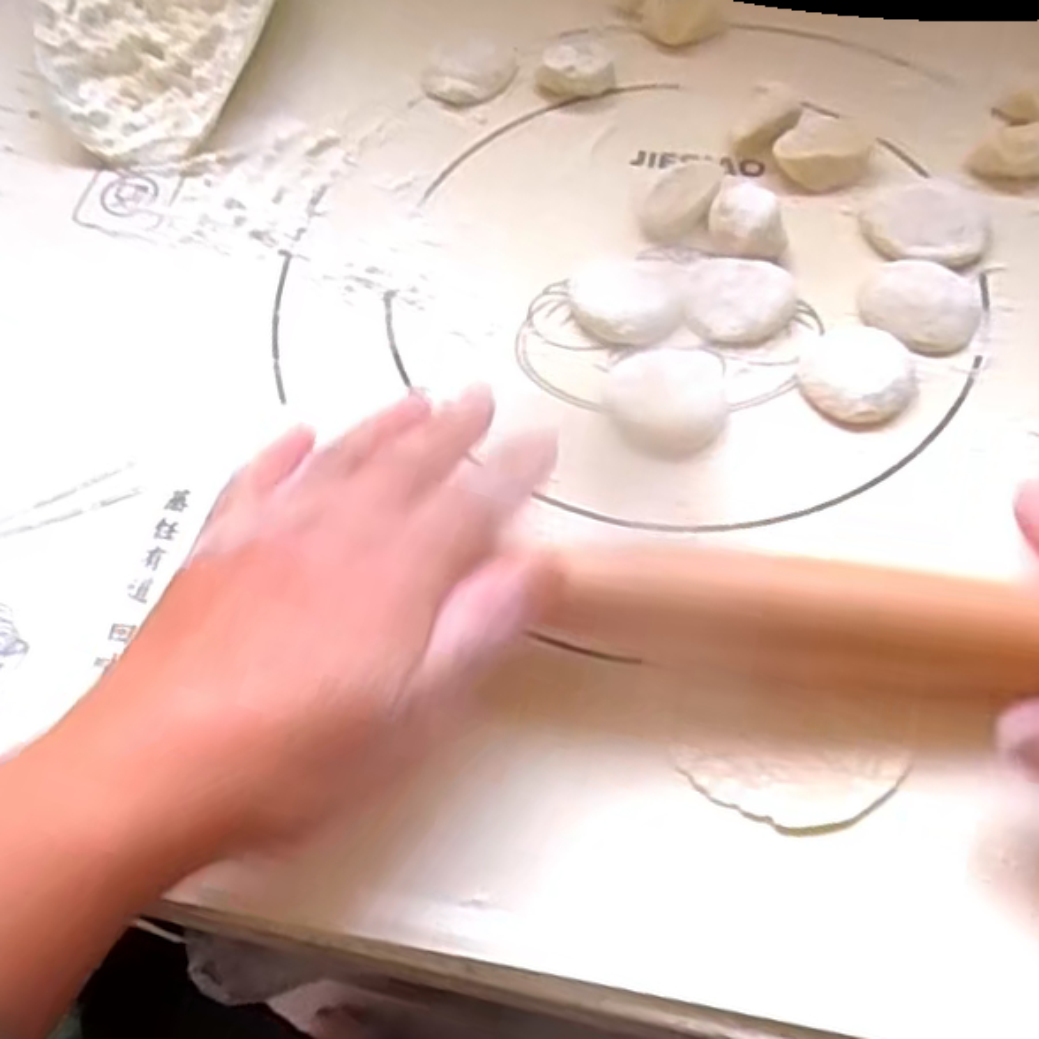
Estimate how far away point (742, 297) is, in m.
0.359
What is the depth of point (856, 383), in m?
0.344
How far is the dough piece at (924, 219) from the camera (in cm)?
38.0
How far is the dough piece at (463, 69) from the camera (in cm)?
44.6
